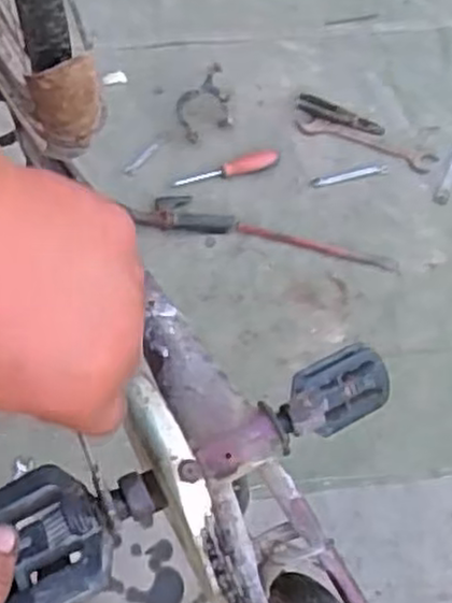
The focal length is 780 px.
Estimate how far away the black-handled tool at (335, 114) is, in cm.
138.4
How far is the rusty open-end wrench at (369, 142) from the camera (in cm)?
137.1
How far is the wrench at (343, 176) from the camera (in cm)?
134.7
